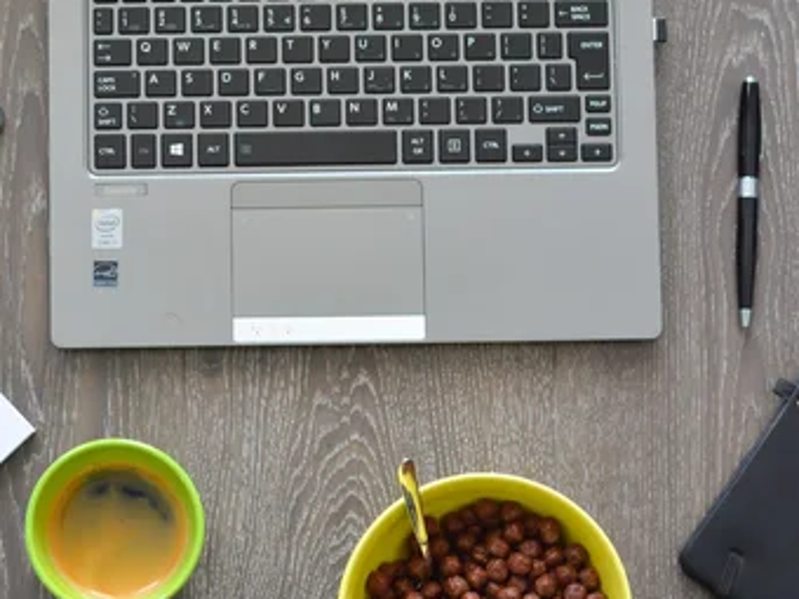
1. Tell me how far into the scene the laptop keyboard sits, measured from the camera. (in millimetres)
1174
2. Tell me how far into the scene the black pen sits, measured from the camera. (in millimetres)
1181
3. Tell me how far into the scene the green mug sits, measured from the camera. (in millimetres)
1145
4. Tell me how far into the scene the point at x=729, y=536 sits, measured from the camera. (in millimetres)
1155
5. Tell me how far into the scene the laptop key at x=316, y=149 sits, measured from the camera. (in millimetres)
1169
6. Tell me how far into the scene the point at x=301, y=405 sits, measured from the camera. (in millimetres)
1181
